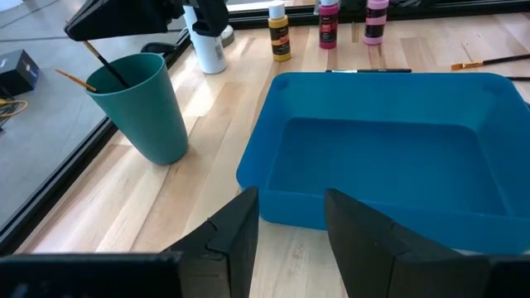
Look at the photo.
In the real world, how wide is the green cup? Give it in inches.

2.9 inches.

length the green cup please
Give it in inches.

5.1 inches.

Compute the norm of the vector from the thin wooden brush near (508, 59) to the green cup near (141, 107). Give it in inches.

20.9 inches.

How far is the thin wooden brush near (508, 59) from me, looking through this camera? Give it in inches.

16.1 inches.

